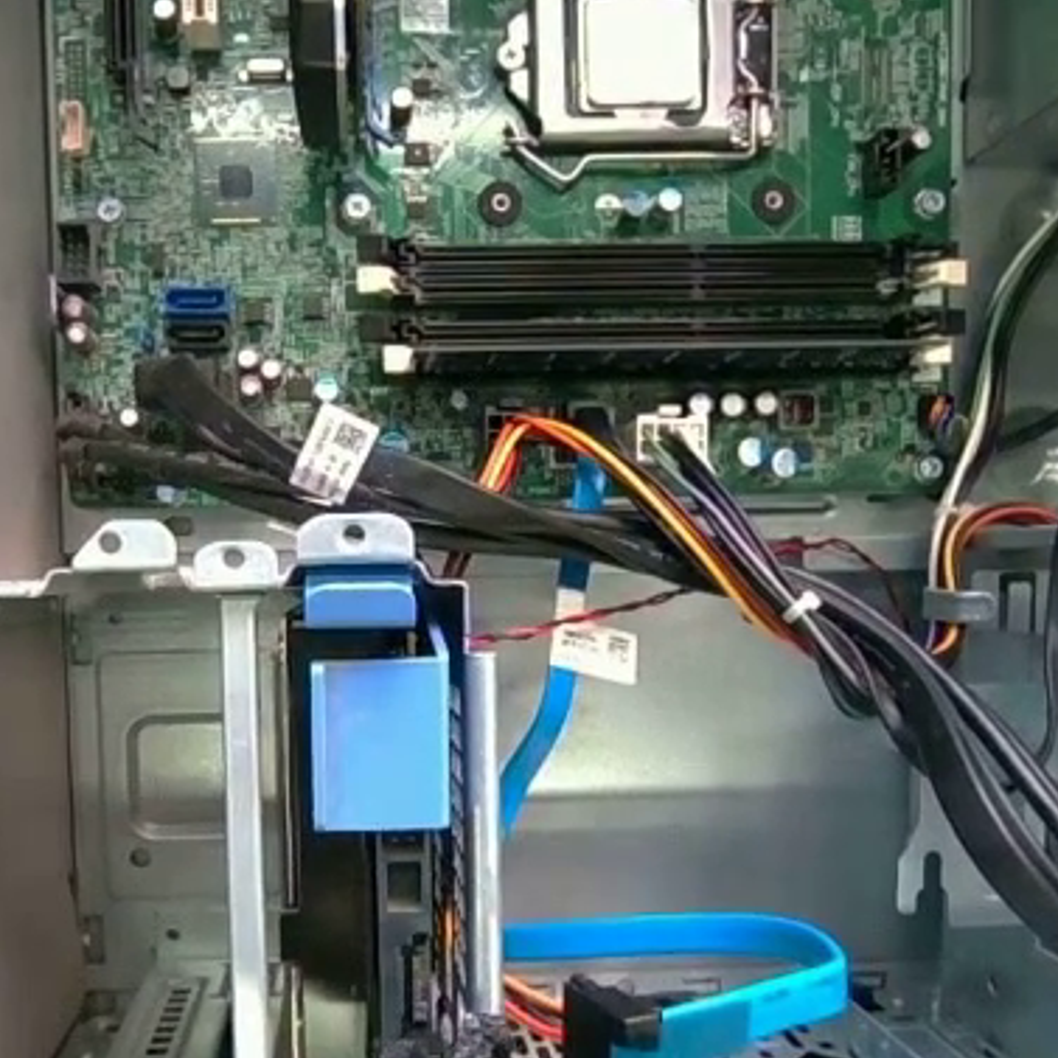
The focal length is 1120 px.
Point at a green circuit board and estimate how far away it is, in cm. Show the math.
Position in the image: (161, 209)
Edges: (60, 231), (949, 231)
Apparent span = 949 - 60 = 889 px
Physical span: about 24.0 cm
Depth = focal length * physical span / apparent span = 1120 * 24.0 / 889 = 30.2 cm
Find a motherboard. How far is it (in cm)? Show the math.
Position in the image: (436, 200)
Edges: (57, 231), (949, 231)
Apparent span = 949 - 57 = 892 px
Physical span: about 24.1 cm
Depth = focal length * physical span / apparent span = 1120 * 24.1 / 892 = 30.3 cm
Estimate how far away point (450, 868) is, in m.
0.18
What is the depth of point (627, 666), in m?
0.27
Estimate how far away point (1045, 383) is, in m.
0.31
